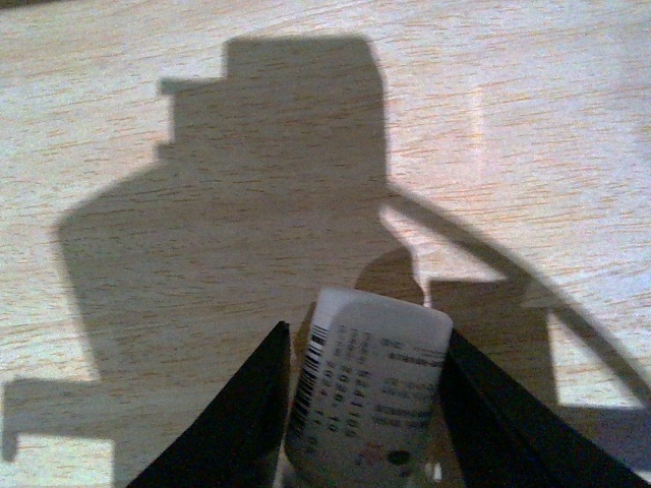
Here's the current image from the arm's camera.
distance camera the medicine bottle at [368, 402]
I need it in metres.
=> approx. 0.080 metres
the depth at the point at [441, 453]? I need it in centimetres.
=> approx. 10.1 centimetres
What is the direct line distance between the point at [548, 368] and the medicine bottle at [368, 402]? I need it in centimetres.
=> approx. 5.0 centimetres
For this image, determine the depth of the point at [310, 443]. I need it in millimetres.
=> approx. 84 millimetres
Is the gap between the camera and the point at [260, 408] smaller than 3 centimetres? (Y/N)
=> N
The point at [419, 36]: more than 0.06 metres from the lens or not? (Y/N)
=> Y
